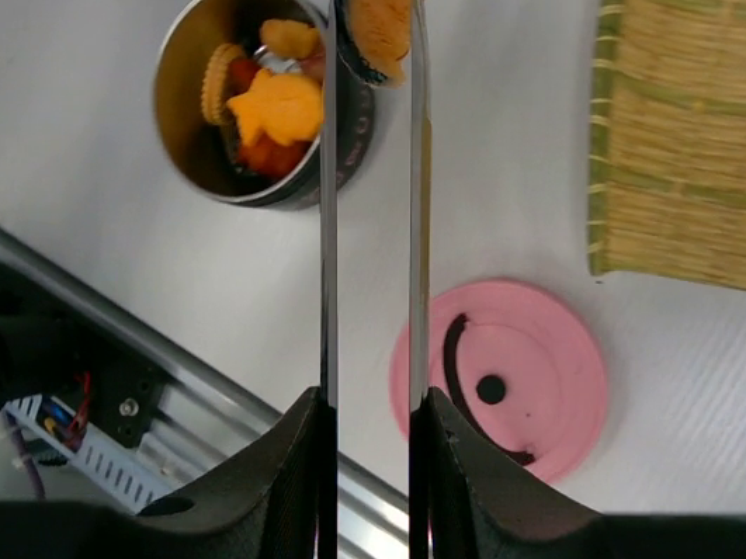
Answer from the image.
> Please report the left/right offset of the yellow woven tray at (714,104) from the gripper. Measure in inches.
6.4 in right
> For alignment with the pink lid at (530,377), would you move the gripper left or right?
right
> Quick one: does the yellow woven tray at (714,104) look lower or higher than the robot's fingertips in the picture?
higher
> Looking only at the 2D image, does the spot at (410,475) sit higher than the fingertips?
no
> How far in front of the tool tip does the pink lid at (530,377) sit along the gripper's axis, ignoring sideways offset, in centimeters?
8.9 cm
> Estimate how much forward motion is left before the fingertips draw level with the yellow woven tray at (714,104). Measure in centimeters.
16.8 cm
